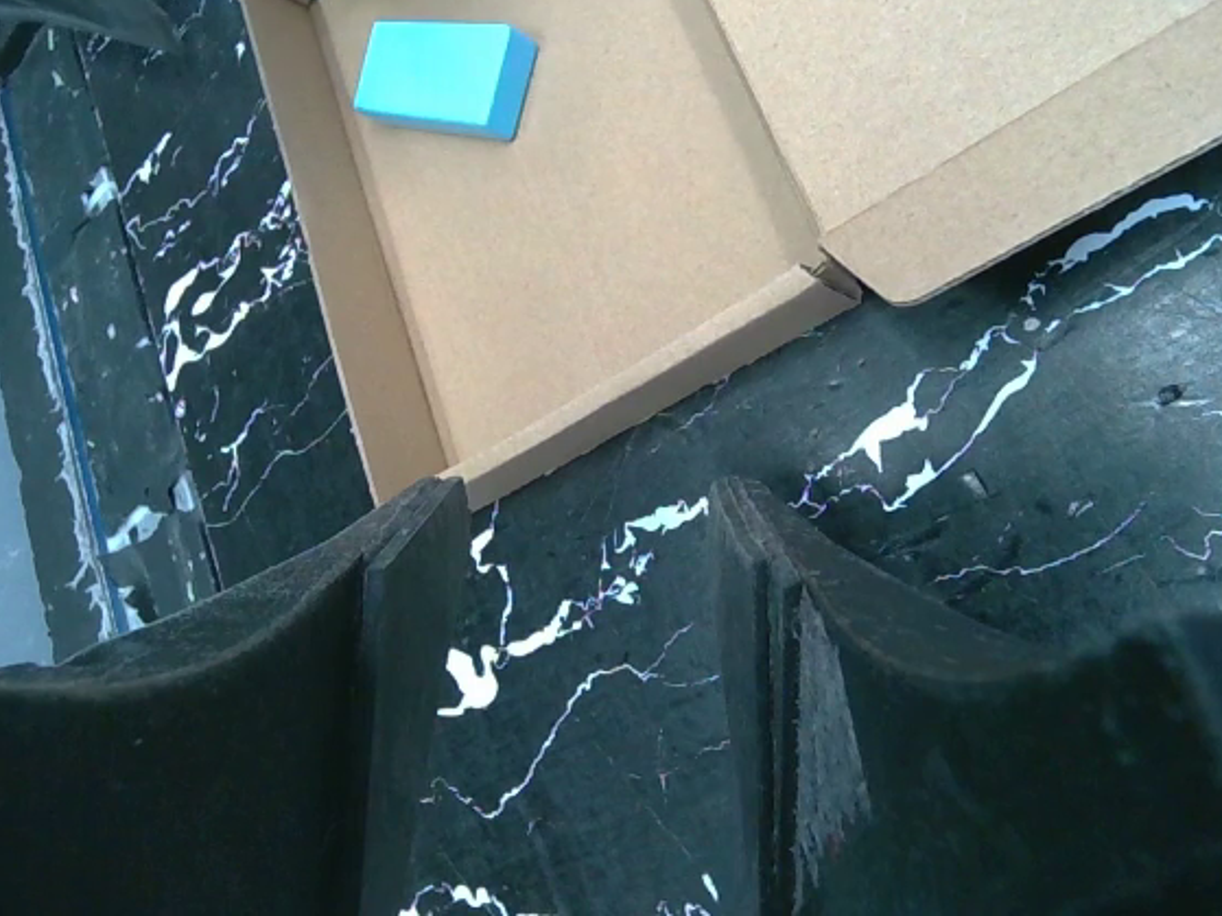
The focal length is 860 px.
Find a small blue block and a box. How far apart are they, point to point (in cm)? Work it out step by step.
Small blue block: pixel (433, 75), depth ≈ 24.9 cm
Box: pixel (823, 84), depth ≈ 16.7 cm
Difference in the image plane ≈ 10.0 cm
Depth difference = 24.9 - 16.7 = 8.2 cm
Distance = sqrt(difference in the image plane^2 + depth difference^2) = sqrt(10.0^2 + 8.2^2) = 12.9 cm
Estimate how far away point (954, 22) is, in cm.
15.3
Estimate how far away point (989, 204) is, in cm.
14.0
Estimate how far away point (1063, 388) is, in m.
0.170
